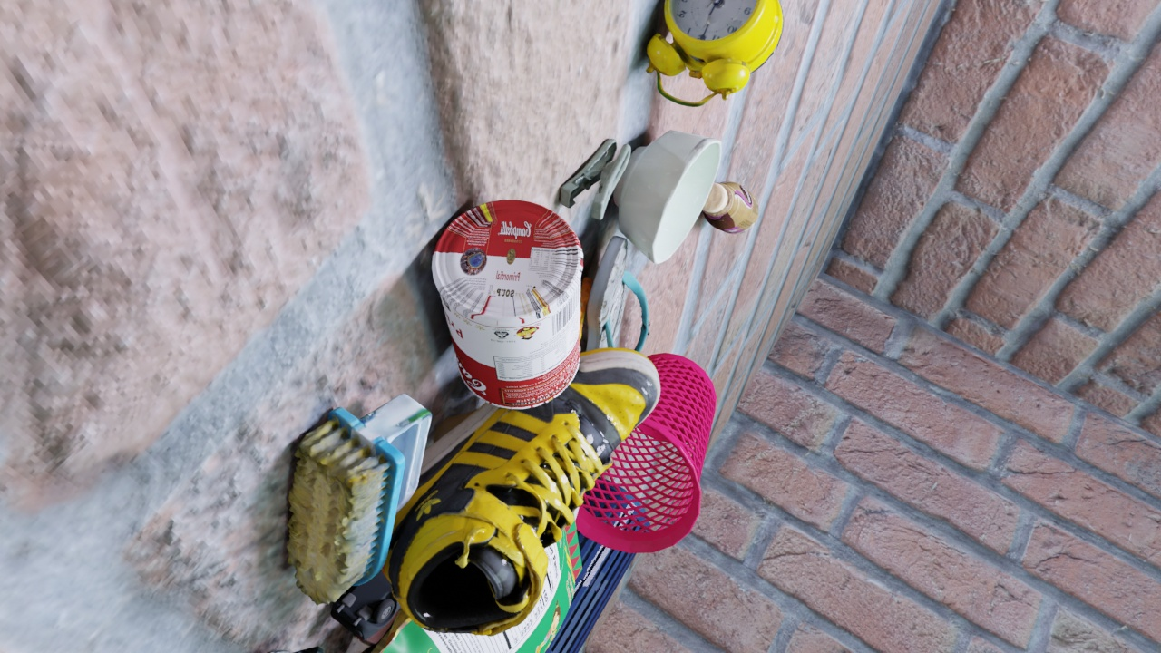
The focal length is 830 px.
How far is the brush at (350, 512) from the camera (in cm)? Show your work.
Opposite edges: (373, 411), (331, 603)
Real span across the view ~ 12.1 cm
Span in pixels = sqrt((373 - 331)**2 + (603 - 411)**2) = 197 px
Depth = focal length * real span / span in pixels = 830 * 12.1 / 197 = 51.0 cm
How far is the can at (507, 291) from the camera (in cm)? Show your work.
Opposite edges: (507, 199), (507, 408)
Real span across the view ~ 13.2 cm
Span in pixels = 408 - 199 = 209 px
Depth = focal length * real span / span in pixels = 830 * 13.2 / 209 = 52.4 cm
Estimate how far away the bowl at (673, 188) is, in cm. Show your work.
Opposite edges: (714, 138), (651, 262)
Real span across the view ~ 12.0 cm
Span in pixels = sqrt((714 - 651)**2 + (262 - 138)**2) = 139 px
Depth = focal length * real span / span in pixels = 830 * 12.0 / 139 = 71.7 cm
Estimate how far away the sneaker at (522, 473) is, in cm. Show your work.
Opposite edges: (610, 347), (437, 632)
Real span across the view ~ 22.5 cm
Span in pixels = sqrt((610 - 437)**2 + (632 - 347)**2) = 333 px
Depth = focal length * real span / span in pixels = 830 * 22.5 / 333 = 56.1 cm
